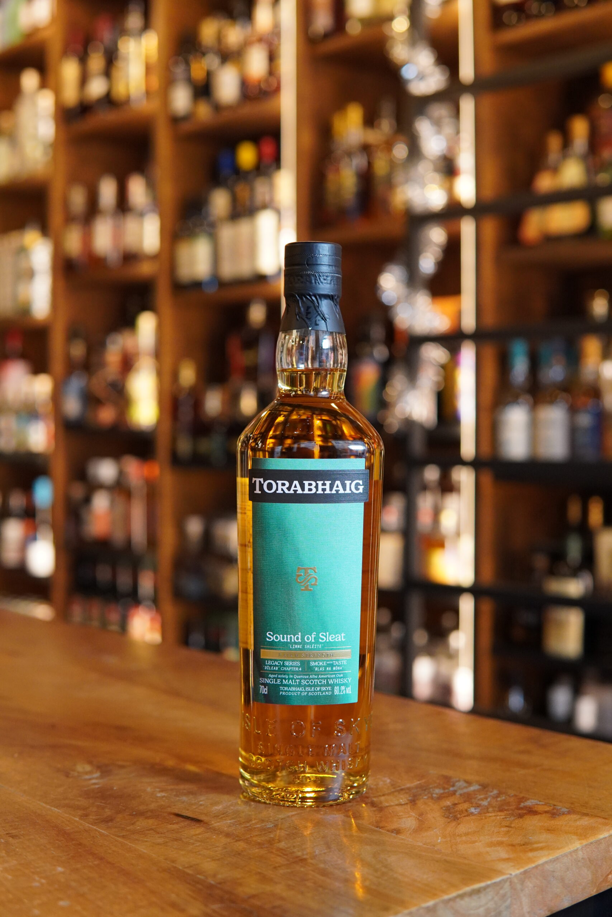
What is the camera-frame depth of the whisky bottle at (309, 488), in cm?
61.5
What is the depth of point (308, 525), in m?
0.576
